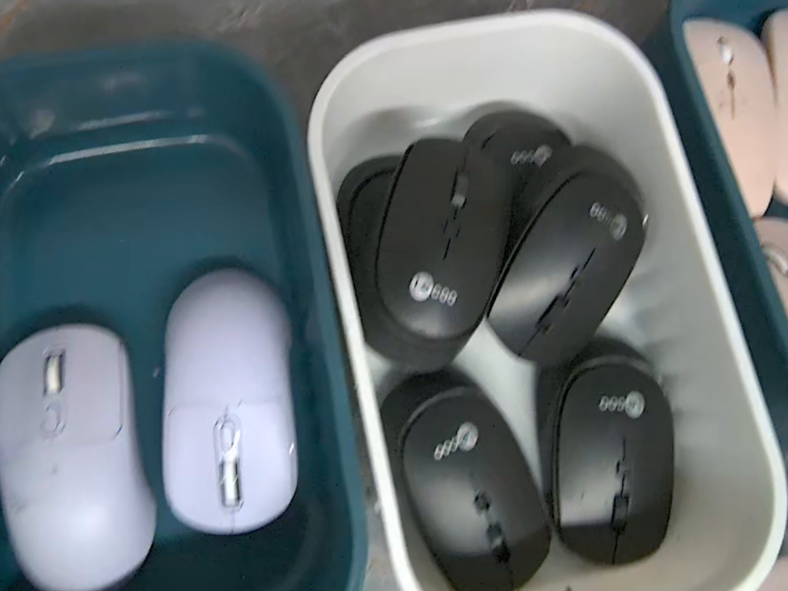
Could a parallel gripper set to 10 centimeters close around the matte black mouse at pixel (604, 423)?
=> Yes.
